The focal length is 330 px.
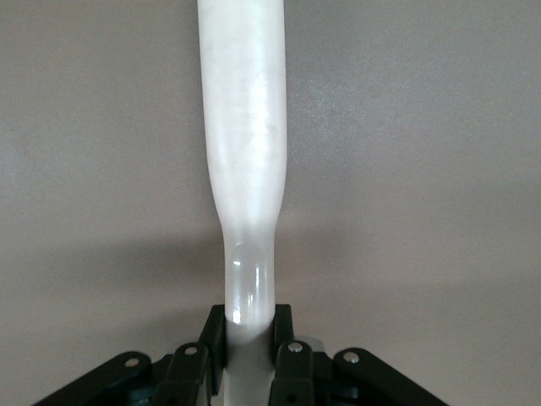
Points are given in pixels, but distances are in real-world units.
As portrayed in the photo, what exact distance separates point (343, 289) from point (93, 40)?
0.670 ft

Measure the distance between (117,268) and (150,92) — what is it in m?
0.106

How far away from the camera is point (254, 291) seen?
5.91 inches

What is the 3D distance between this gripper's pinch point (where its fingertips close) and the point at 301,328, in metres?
0.047

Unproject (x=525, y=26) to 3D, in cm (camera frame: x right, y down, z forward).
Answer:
(14.1, -9.9, 18.2)

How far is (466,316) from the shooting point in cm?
19.6

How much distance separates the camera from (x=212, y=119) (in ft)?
0.494

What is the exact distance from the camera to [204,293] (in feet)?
0.645

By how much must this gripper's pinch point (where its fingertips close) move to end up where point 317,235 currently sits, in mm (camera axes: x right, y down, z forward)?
(37, -41, 30)

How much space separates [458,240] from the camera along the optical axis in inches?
7.58

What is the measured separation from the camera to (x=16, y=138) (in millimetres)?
191

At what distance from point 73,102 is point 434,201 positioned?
0.218 meters

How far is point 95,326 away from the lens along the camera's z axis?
20.1 cm

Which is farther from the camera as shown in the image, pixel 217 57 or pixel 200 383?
pixel 217 57

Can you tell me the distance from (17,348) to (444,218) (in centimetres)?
27.3

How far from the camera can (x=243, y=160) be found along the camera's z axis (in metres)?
0.147

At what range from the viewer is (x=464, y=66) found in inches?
7.26

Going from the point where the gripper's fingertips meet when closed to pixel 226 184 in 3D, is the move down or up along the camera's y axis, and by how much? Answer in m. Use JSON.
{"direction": "up", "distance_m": 0.069}

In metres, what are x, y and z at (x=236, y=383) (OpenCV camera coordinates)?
(-0.016, 0.079, 0.144)

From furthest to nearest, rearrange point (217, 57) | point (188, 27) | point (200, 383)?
point (188, 27) → point (217, 57) → point (200, 383)

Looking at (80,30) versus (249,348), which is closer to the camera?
(249,348)

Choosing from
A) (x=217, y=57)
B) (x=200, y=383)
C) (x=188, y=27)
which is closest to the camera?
(x=200, y=383)

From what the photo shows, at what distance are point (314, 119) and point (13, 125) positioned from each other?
0.576 ft

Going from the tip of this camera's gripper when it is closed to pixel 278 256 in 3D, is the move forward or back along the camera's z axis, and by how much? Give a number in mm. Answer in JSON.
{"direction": "forward", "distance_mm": 30}

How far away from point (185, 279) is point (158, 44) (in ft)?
0.448

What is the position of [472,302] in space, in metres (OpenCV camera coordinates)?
(0.120, 0.059, 0.195)
